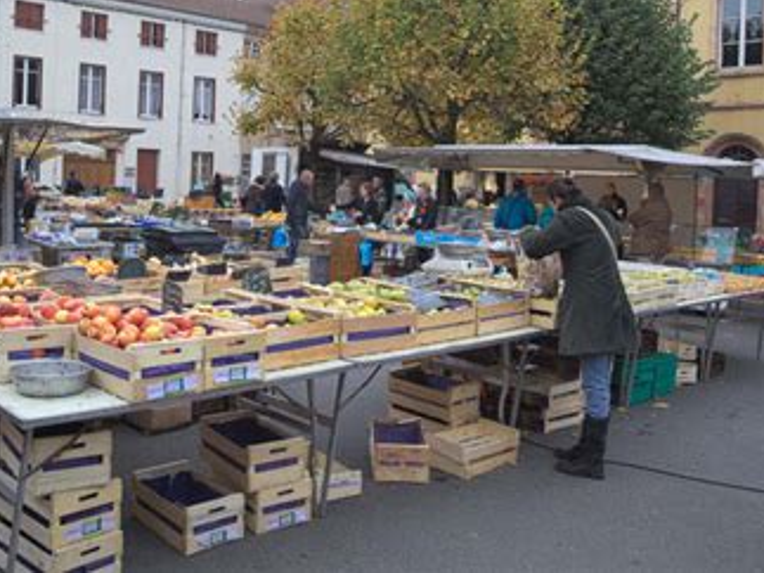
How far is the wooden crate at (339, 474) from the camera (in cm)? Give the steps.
Edges: (317, 452), (317, 502)
Real size ≈ 28.1 cm
Apparent size = 502 − 452 = 50 px
Focal length ≈ 840 px
Depth = focal length × real size ÷ apparent size = 840 × 28.1 ÷ 50 = 472.1 cm
